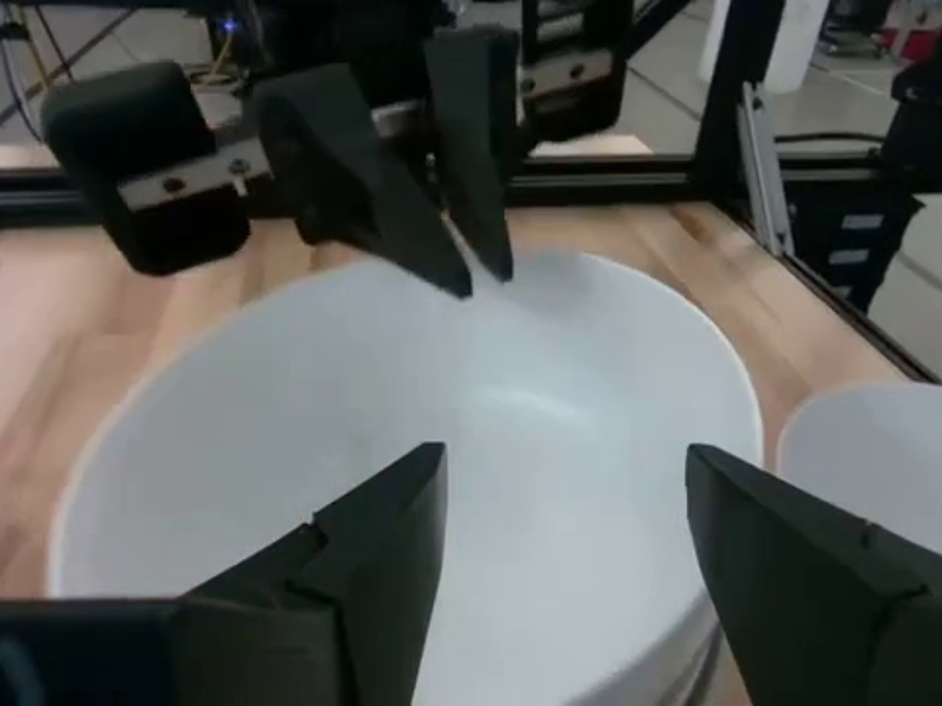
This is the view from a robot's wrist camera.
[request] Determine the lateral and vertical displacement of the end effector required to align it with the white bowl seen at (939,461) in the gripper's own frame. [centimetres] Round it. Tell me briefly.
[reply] The gripper should go 19cm right and 9cm down.
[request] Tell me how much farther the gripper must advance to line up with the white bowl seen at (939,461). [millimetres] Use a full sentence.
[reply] To be level with the white bowl seen at (939,461), the gripper must still advance 160mm.
